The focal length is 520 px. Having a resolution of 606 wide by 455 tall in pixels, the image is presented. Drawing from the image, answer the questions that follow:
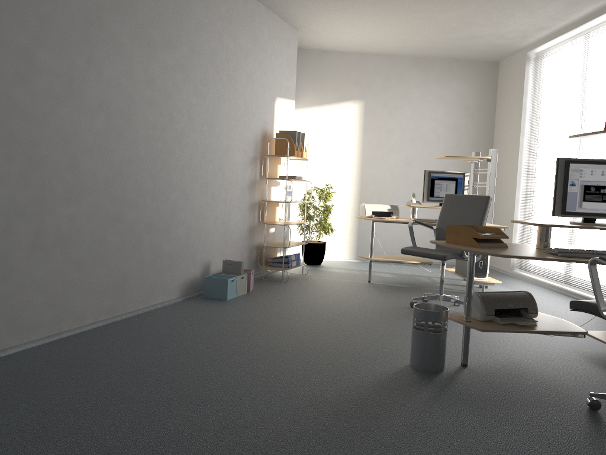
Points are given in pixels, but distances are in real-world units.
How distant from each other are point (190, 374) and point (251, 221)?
3.07 metres

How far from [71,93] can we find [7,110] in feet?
1.61

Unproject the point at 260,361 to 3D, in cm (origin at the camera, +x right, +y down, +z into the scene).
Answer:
(-25, 80, 314)

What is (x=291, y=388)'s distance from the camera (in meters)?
2.73

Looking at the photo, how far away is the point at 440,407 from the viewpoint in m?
2.57

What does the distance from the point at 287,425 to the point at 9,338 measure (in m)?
1.84

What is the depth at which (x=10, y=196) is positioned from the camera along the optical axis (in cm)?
302

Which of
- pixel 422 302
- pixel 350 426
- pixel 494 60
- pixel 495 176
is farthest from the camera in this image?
pixel 494 60

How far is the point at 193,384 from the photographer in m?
2.72

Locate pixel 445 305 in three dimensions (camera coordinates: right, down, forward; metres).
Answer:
(1.34, 0.73, 4.94)

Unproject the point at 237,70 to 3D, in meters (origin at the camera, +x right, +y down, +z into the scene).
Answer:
(-0.66, -1.58, 5.29)

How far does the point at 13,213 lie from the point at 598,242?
207 inches

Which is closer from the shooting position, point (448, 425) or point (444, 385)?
point (448, 425)

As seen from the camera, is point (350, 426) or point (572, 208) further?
point (572, 208)

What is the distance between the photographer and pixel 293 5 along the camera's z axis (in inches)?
222

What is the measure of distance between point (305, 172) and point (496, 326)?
478cm

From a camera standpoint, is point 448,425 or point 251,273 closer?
point 448,425

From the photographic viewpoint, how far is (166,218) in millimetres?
4385

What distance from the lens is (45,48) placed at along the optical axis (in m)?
3.17

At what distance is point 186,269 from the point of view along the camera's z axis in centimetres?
471

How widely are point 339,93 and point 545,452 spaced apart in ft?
19.9

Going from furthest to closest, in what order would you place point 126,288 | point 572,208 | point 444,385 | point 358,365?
point 126,288 → point 572,208 → point 358,365 → point 444,385

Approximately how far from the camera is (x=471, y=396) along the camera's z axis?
274 cm
